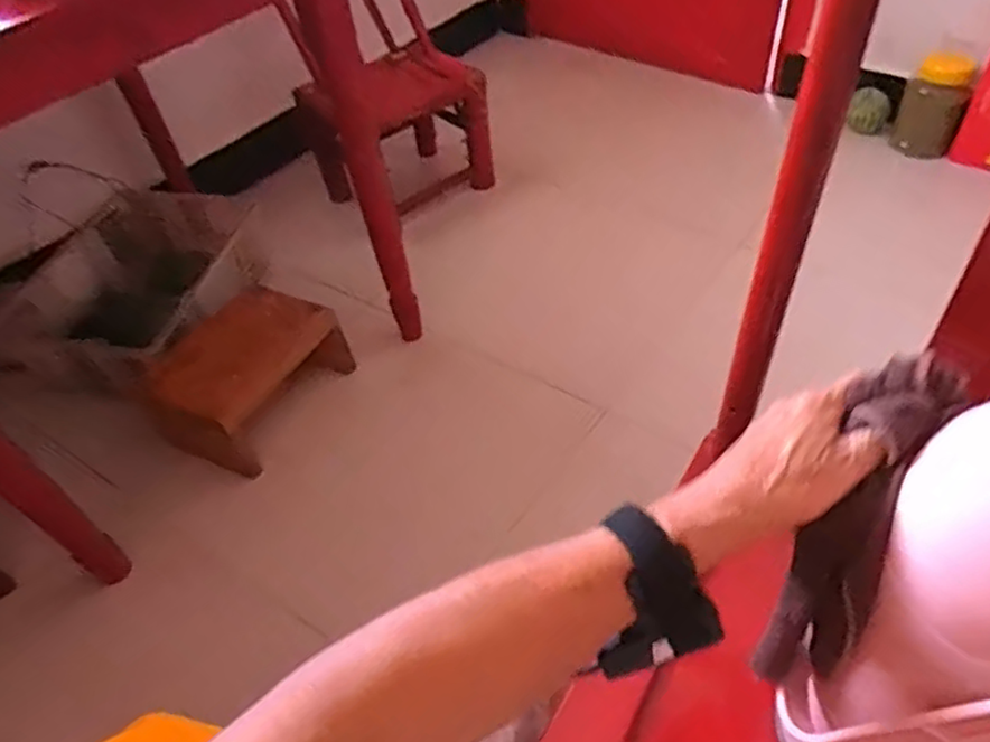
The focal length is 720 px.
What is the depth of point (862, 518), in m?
0.387
